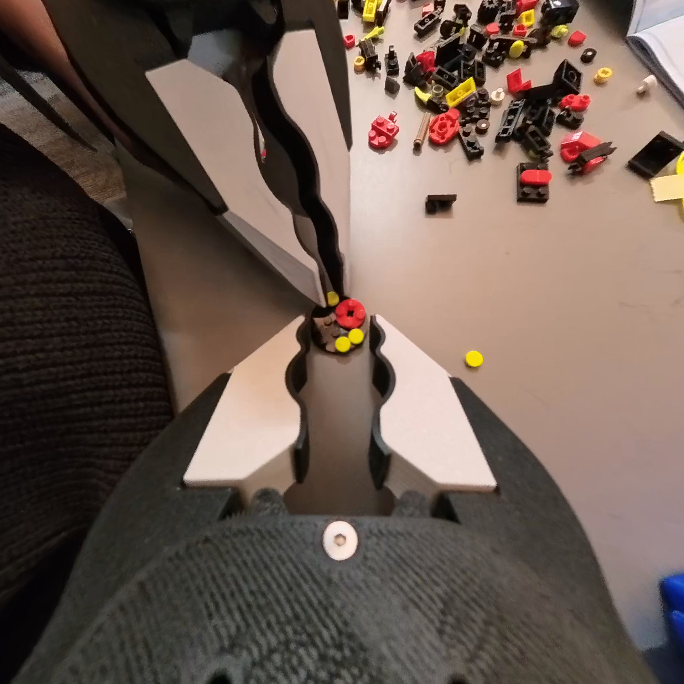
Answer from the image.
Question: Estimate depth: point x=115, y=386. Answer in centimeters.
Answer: roughly 13.0 cm

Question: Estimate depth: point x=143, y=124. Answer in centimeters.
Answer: roughly 8.6 cm

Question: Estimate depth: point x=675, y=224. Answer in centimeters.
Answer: roughly 15.6 cm

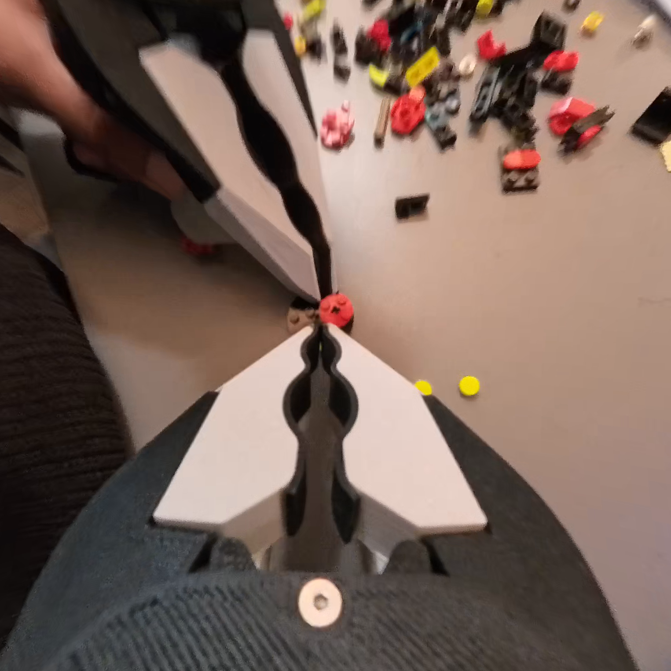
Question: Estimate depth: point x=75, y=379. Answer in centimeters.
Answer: roughly 15.7 cm

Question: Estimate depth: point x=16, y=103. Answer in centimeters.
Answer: roughly 14.1 cm

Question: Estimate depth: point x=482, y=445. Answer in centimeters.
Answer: roughly 8.0 cm

